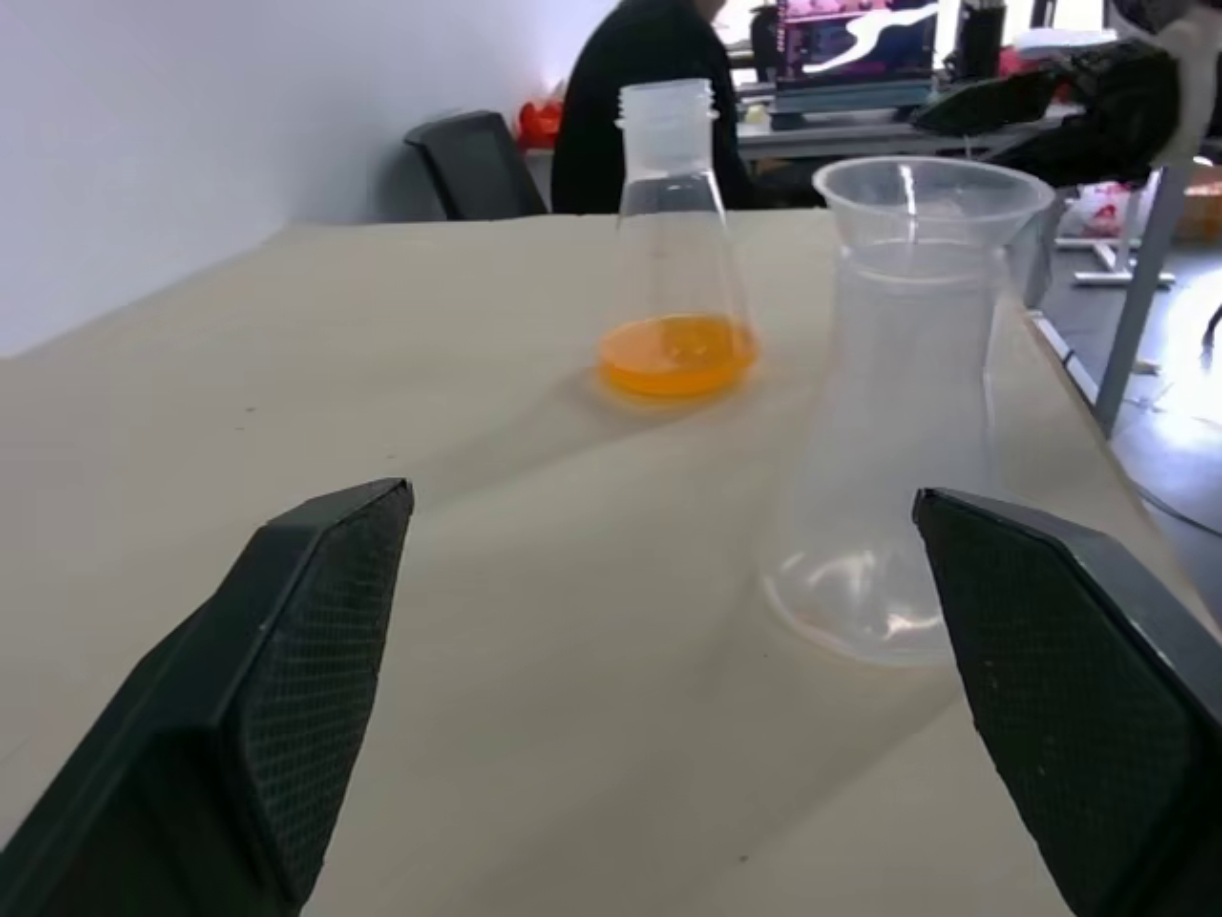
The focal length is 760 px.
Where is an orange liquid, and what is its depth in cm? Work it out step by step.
Location: (676, 354)
Edge pixels: (676, 316), (676, 396)
Apparent size = 396 - 316 = 80 px
Real size ~ 4.4 cm
Depth = focal length * real size / apparent size = 760 * 4.4 / 80 = 41.8 cm
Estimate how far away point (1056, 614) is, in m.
0.071
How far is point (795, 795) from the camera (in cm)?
21.4
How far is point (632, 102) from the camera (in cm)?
35.0
